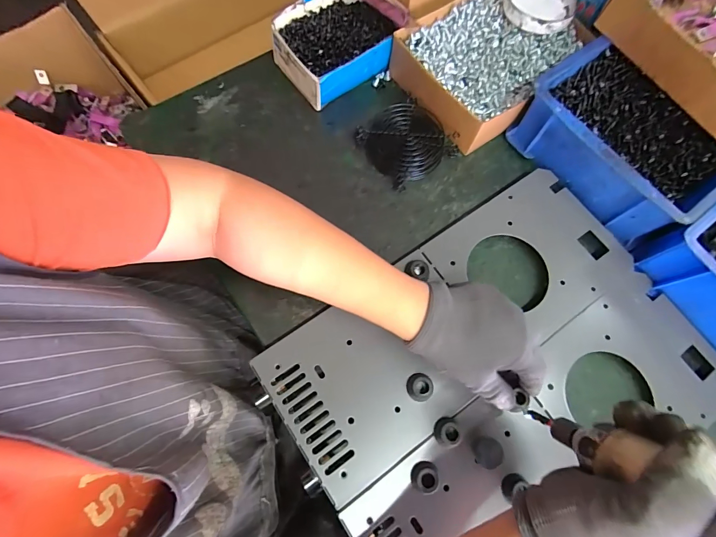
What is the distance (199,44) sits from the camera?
744mm

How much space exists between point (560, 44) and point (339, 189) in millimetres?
328

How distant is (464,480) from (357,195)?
305mm

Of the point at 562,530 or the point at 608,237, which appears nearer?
the point at 562,530

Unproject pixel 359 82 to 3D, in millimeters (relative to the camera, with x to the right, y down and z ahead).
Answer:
(2, -239, 464)

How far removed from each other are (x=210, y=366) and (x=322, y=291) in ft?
0.503

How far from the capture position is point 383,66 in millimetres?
459

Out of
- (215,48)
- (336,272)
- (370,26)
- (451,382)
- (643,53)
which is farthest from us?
(215,48)

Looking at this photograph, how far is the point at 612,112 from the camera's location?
1.372 ft

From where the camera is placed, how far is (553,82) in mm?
389

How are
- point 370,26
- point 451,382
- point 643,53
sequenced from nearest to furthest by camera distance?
1. point 451,382
2. point 643,53
3. point 370,26

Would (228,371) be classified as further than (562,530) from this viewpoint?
Yes

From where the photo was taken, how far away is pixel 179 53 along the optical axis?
740 mm

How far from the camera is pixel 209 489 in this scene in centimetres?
30.7

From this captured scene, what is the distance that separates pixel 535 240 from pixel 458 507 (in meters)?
0.273

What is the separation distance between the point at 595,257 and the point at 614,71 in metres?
0.218

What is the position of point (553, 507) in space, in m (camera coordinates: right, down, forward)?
(0.110, 0.135, 0.204)

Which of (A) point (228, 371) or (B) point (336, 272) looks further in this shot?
(A) point (228, 371)

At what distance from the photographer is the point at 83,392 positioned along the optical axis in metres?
0.200

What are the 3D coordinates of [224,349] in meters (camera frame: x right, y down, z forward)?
(-0.151, 0.092, 0.410)

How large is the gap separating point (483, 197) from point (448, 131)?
90mm

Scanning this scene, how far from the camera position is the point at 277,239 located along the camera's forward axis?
11.62 inches

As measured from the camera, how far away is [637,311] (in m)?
0.374
